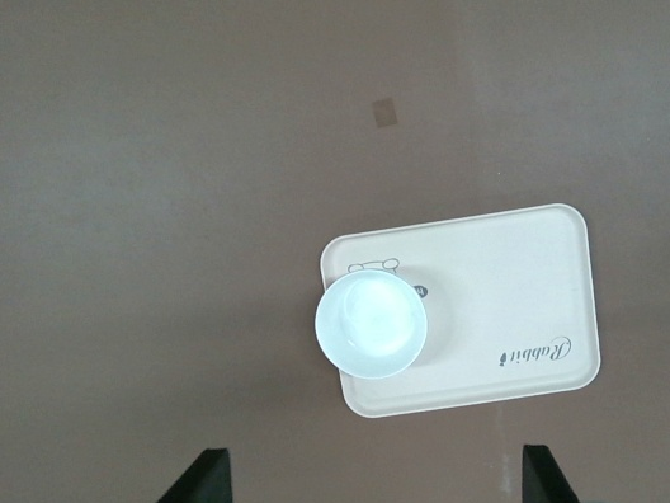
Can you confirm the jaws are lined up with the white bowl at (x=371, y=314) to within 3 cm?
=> no
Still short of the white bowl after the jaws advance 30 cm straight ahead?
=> yes
